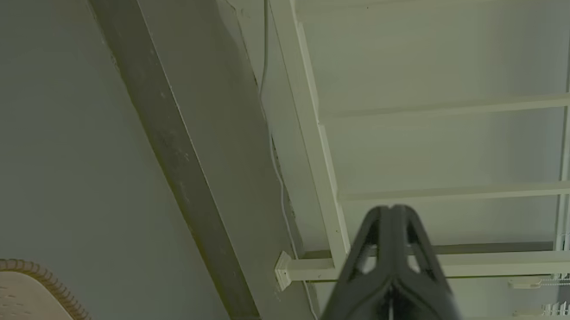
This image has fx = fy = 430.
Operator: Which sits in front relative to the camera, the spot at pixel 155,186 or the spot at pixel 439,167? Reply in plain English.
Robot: Going with the spot at pixel 155,186.
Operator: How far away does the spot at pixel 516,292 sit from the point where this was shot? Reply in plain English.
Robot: I'd say 1022 millimetres.
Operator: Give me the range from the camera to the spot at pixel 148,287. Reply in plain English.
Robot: The camera is 734 millimetres from the spot at pixel 148,287.
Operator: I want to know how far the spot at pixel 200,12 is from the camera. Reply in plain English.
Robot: Maybe 836 millimetres.
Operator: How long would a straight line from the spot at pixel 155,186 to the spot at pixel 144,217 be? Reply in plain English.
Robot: Around 60 millimetres.
